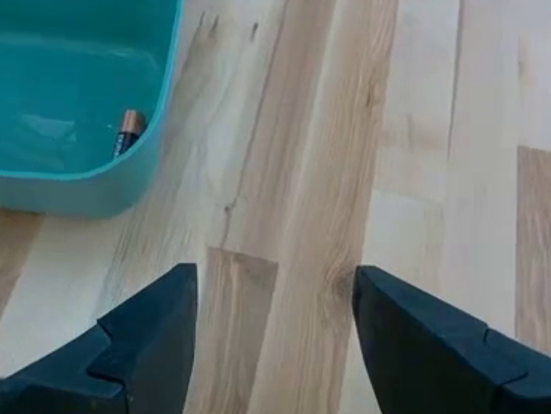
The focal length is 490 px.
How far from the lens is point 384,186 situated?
292 millimetres

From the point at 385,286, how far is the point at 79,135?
0.759ft

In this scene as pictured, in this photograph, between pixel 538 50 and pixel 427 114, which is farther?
pixel 538 50

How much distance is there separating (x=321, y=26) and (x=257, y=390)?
0.782ft

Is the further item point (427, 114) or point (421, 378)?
point (427, 114)

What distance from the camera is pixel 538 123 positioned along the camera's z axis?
1.071 ft

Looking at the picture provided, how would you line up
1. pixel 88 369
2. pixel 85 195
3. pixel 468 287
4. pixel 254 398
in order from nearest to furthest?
1. pixel 88 369
2. pixel 85 195
3. pixel 254 398
4. pixel 468 287

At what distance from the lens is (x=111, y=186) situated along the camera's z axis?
211 mm

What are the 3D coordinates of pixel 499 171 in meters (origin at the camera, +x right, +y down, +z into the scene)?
(0.137, -0.022, 0.307)

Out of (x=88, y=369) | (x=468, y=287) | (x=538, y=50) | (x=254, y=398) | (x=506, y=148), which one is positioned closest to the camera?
(x=88, y=369)

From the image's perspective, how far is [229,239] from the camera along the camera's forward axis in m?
0.265

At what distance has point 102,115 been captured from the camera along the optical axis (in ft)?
0.919

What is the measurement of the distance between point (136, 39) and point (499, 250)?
0.247 metres

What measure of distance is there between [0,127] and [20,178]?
0.105m

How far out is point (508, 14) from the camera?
0.362 meters

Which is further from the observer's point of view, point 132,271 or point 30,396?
point 132,271

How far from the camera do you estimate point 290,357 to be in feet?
0.806

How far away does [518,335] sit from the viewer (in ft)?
0.879

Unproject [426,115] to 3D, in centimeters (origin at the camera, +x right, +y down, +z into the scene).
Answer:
(9.5, -5.8, 31.7)

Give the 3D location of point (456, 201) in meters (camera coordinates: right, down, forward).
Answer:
(0.106, -0.004, 0.295)

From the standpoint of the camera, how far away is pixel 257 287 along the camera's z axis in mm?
257

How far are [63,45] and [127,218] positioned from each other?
0.124 metres

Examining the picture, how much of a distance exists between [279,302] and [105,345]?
0.194 m
